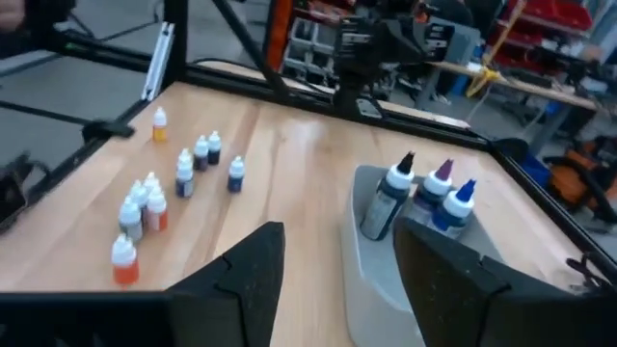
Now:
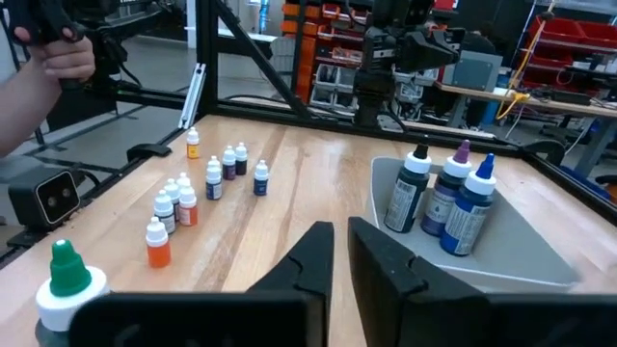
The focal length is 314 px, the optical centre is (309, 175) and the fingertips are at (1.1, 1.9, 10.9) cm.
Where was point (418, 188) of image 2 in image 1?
[398, 202]
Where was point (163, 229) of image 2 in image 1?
[131, 248]
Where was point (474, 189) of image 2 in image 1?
[452, 211]
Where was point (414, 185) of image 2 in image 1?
[394, 199]
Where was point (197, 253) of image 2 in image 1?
[167, 264]
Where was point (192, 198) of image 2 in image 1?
[161, 202]
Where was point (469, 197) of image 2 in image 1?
[446, 217]
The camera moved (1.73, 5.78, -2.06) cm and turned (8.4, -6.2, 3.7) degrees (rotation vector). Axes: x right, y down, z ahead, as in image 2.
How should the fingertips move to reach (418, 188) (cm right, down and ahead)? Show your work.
Match in image 1: (398, 202)
Lens distortion: small
Corrected for the turn = (398, 202) rotated by (-8.4, 6.2, -3.7) degrees = (442, 244)
Shift in y = 244 − 188 = 56 px
Pixels from centre = 244 − 175 = 69 px
Depth = (focal length × move down − pixels from centre × move ahead) ÷ shift = (314 × 5.78 − 69 × (-2.06)) ÷ 56 = (1814.92 − (-142.14)) ÷ 56 = 1957.06 ÷ 56 = 34.9 cm
Right of the camera = (x − centre x) × depth ÷ focal length = (418 − 309) × 34.9 ÷ 314 = 12.1 cm
Down from the camera = (y − centre y) × depth ÷ focal length = (188 − 175) × 34.9 ÷ 314 = 1.4 cm
From the fingertips = (right, down, depth) − fingertips = (12.1, 1.4, 34.9) − (1.1, 1.9, 10.9) = (11.0, -0.5, 24.0) cm
Between the fingers? no
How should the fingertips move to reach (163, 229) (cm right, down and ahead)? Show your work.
Match in image 1: (131, 248)
Lens distortion: small
Corrected for the turn = (131, 248) rotated by (-8.4, 6.2, -3.7) degrees = (173, 304)
Shift in y = 304 − 229 = 75 px
Pixels from centre = 304 − 175 = 129 px
Depth = (focal length × move down − pixels from centre × move ahead) ÷ shift = (314 × 5.78 − 129 × (-2.06)) ÷ 75 = (1814.92 − (-265.74)) ÷ 75 = 2080.66 ÷ 75 = 27.7 cm
Right of the camera = (x − centre x) × depth ÷ focal length = (163 − 309) × 27.7 ÷ 314 = -12.9 cm
Down from the camera = (y − centre y) × depth ÷ focal length = (229 − 175) × 27.7 ÷ 314 = 4.8 cm
From the fingertips = (right, down, depth) − fingertips = (-12.9, 4.8, 27.7) − (1.1, 1.9, 10.9) = (-14.0, 2.9, 16.8) cm
Between the fingers? no
